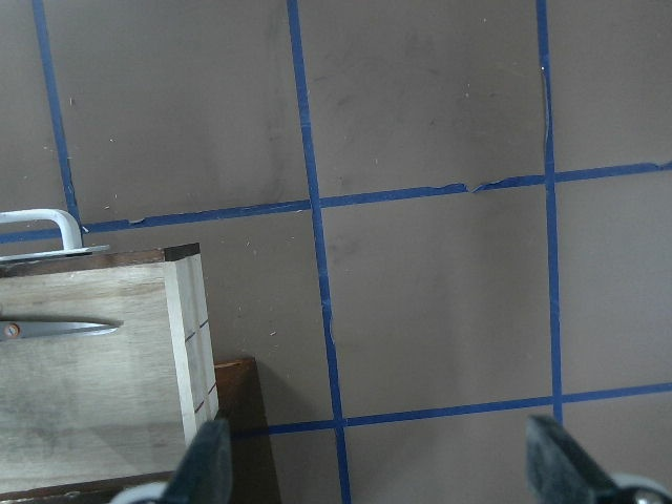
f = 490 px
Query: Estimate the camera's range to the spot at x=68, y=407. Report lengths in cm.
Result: About 38.6 cm.
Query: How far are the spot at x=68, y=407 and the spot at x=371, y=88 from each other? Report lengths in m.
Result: About 0.386 m.
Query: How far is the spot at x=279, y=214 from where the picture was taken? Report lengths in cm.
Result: About 49.2 cm.
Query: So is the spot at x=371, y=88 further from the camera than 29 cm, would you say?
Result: Yep.
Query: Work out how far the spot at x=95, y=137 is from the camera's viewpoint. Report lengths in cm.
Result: About 47.9 cm.
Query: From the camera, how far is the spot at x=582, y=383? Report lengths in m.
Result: About 0.523 m.
